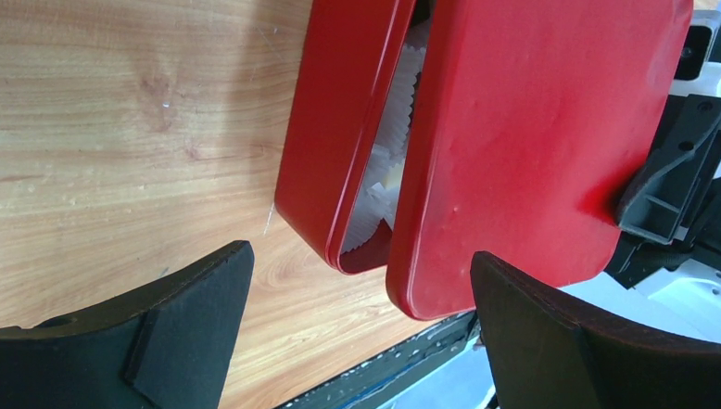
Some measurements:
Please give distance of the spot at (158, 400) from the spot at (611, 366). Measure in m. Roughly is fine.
about 0.09 m
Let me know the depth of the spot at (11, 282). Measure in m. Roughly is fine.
about 0.17 m
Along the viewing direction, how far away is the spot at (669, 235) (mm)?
about 262 mm
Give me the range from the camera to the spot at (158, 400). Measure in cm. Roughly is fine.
about 8 cm
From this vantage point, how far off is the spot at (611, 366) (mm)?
about 65 mm
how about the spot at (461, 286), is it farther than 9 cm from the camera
yes
